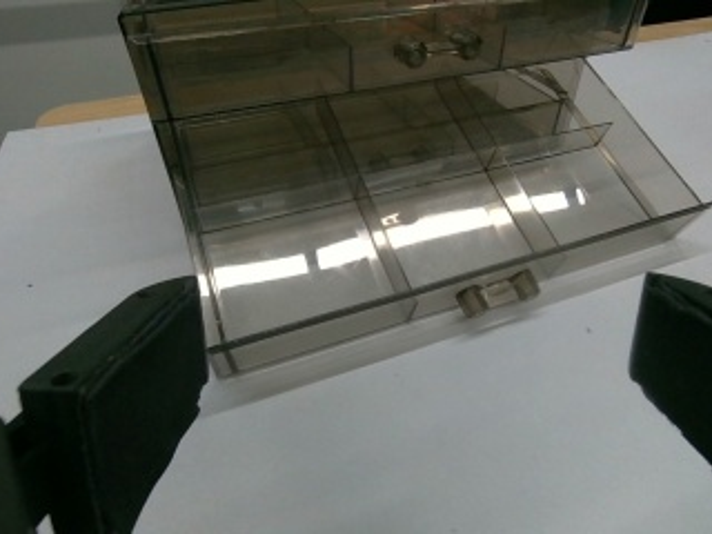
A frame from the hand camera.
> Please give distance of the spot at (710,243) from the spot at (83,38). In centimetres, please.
127.8 cm
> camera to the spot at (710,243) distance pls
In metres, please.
0.239 m
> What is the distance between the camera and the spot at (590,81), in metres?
0.262 m
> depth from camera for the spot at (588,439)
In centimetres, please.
16.3 cm
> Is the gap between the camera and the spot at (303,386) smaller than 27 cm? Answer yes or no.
yes
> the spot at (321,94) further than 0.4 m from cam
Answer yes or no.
no
